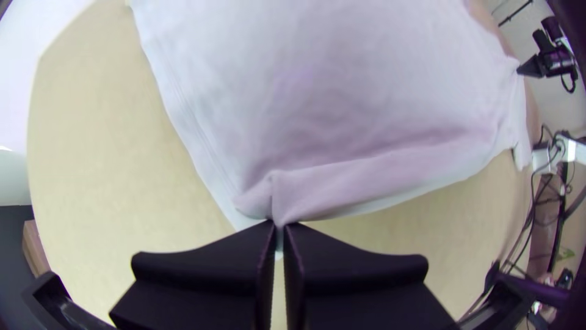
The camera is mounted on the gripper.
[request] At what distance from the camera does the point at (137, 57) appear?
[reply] The camera sees the point at (137, 57) at a depth of 167 millimetres.
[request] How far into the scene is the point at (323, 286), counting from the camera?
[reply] The point at (323, 286) has a depth from the camera of 38 millimetres.
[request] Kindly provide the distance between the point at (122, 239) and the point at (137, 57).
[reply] The distance from the point at (122, 239) to the point at (137, 57) is 190 millimetres.
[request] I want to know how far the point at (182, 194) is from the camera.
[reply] Measured from the camera, the point at (182, 194) is 160 millimetres away.
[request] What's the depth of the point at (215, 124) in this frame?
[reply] The distance between the lens and the point at (215, 124) is 166 millimetres.
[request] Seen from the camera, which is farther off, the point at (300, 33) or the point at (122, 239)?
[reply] Of the point at (300, 33) and the point at (122, 239), the one farther from the camera is the point at (300, 33).
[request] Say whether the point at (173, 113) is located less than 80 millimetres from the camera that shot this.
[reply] no
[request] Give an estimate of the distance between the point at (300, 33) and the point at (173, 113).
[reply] A straight line from the point at (300, 33) to the point at (173, 113) would be 144 millimetres long.
